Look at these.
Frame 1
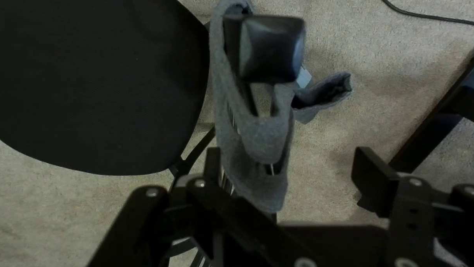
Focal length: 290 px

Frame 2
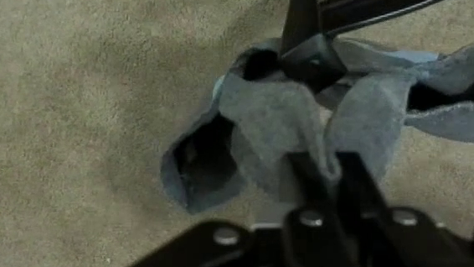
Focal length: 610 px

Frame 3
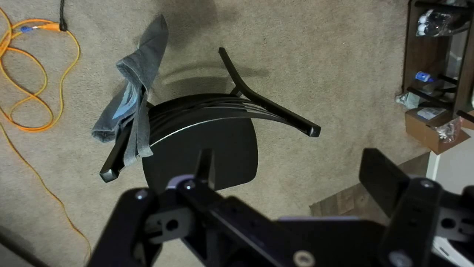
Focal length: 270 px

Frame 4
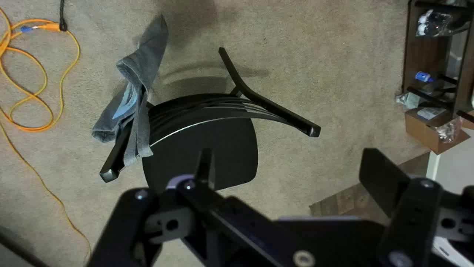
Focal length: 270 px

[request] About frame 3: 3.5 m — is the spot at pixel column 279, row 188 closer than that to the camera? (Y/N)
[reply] Y
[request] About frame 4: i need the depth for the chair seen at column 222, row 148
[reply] 1.057 m.
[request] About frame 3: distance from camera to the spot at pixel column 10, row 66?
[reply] That's 1.120 m.
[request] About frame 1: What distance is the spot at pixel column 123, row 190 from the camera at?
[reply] About 1.250 m.
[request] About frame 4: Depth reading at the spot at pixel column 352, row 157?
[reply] About 2.027 m from the camera.
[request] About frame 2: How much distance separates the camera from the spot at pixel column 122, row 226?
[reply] Its depth is about 1.311 m.
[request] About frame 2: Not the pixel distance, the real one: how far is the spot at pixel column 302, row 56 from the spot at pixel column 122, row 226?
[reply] The distance is about 1.082 m.
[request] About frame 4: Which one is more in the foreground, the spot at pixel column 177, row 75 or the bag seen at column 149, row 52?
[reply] The bag seen at column 149, row 52, I think.
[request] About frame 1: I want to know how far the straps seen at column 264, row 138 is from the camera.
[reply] The camera is 0.135 m from the straps seen at column 264, row 138.
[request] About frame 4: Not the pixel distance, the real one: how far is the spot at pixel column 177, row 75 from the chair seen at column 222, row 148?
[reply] 0.508 m or so.
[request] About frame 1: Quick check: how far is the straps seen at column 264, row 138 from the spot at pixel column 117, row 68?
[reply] Straight line: 0.491 m.
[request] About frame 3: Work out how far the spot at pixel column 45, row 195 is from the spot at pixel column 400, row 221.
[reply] My estimate is 1.796 m.
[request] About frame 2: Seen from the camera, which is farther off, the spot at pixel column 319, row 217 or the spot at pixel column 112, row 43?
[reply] the spot at pixel column 112, row 43
